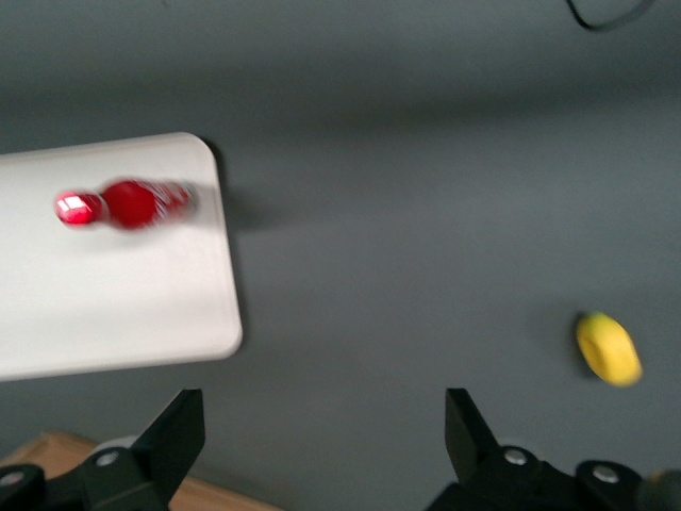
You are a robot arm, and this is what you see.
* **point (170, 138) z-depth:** 0.471 m
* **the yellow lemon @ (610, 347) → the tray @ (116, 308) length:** 0.582 m
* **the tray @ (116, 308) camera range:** 0.500 m
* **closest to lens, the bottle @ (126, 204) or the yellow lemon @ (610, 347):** The bottle
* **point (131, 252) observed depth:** 0.490 m
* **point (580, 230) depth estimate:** 0.491 m
